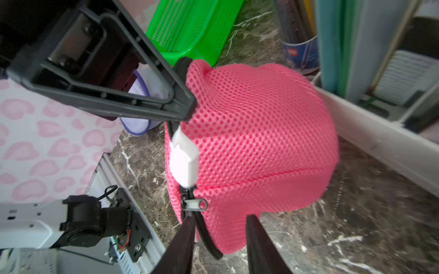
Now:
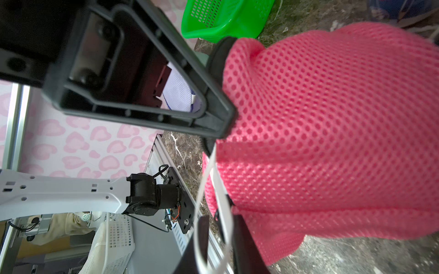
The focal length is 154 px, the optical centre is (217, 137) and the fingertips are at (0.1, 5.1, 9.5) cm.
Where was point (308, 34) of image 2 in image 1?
[240, 65]
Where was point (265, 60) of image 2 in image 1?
[213, 76]
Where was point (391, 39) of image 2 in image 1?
[283, 72]
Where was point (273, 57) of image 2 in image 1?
[218, 74]
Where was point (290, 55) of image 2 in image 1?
[229, 74]
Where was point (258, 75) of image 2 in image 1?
[209, 84]
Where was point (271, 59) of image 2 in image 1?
[217, 75]
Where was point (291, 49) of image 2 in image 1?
[229, 71]
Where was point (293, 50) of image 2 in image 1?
[231, 72]
